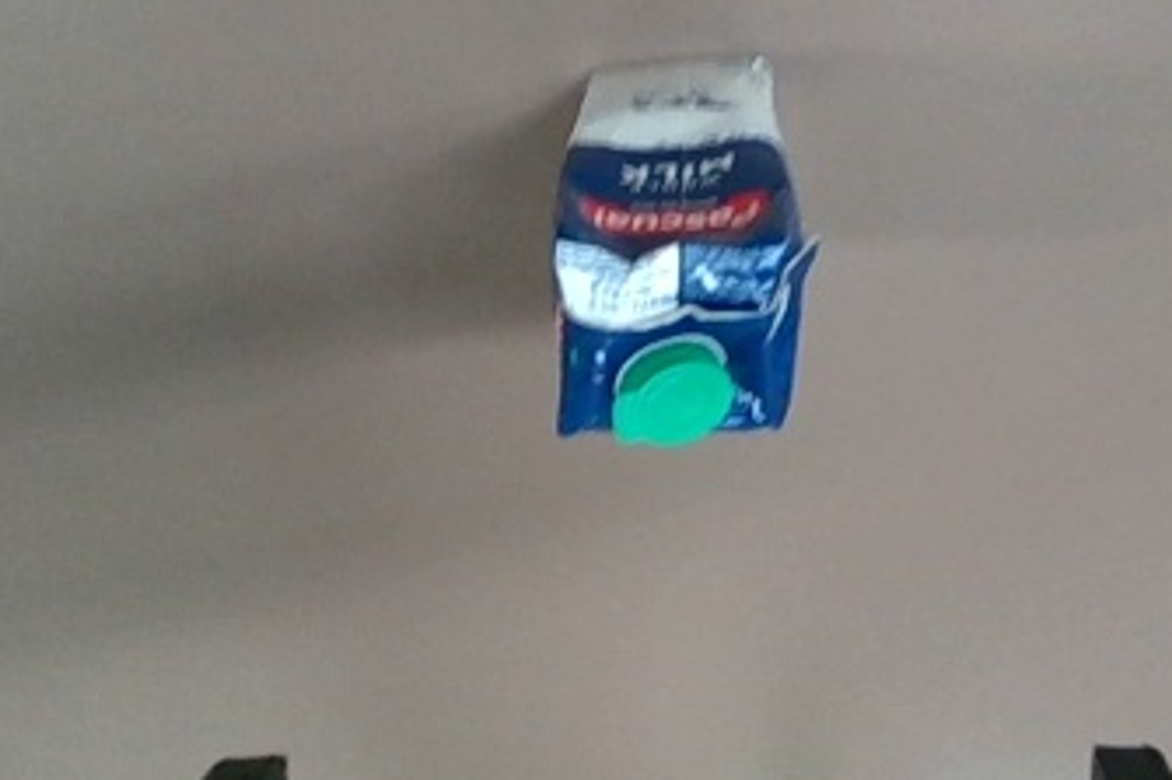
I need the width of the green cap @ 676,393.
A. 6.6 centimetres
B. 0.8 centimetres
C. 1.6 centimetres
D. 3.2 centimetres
D. 3.2 centimetres
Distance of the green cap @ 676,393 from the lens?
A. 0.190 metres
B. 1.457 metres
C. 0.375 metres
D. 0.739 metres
C. 0.375 metres
